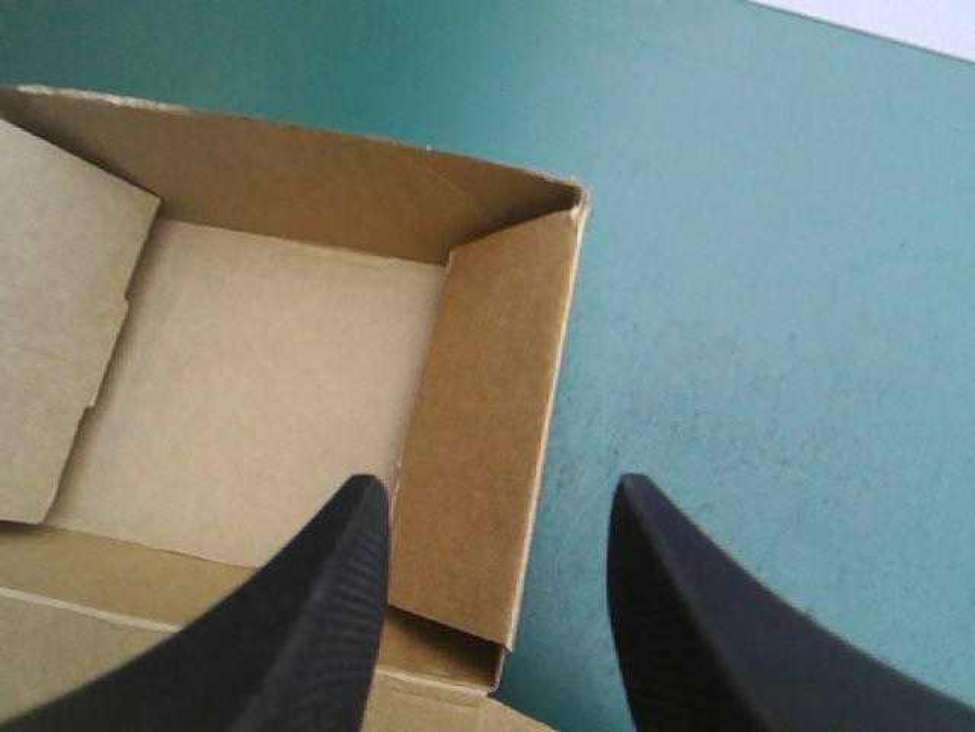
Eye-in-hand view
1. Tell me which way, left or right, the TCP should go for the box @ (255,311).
left
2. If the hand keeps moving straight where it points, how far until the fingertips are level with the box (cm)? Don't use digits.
twenty-seven centimetres
